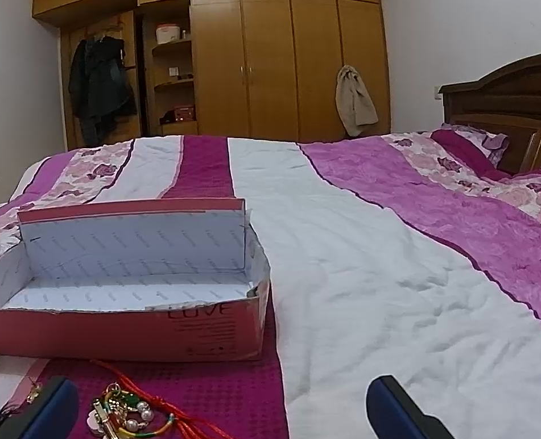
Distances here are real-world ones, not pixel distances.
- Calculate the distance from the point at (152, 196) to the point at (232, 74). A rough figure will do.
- ~204 cm
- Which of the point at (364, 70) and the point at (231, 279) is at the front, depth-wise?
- The point at (231, 279) is nearer the lens.
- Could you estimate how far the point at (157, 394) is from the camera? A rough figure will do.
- The point at (157, 394) sits about 19 cm away.
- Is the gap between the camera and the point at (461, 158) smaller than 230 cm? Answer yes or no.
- Yes
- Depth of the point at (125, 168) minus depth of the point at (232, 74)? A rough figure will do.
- Close to -143 cm.
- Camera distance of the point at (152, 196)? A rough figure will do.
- Estimated at 85 cm.
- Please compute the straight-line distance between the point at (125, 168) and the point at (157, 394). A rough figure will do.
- It comes to 109 cm.
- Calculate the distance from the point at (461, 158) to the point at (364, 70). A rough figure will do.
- About 164 cm, straight-line.
